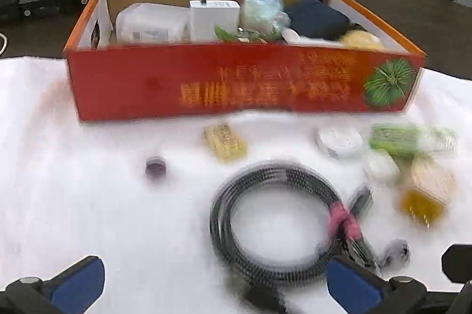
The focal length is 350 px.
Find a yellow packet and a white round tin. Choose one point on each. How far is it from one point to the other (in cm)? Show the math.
Yellow packet: pixel (225, 141), depth ≈ 27.3 cm
White round tin: pixel (339, 142), depth ≈ 28.2 cm
Gap across the image ≈ 9.5 cm
Depth gap = 28.2 - 27.3 = 0.9 cm
Total distance = sqrt(gap across the image^2 + depth gap^2) = sqrt(9.5^2 + 0.9^2) = 9.5 cm
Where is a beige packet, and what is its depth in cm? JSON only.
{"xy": [428, 185], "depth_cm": 22.4}
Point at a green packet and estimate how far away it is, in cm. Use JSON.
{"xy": [411, 138], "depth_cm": 24.5}
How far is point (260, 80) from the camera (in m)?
0.279
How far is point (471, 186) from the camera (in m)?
0.268
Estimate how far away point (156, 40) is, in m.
0.380
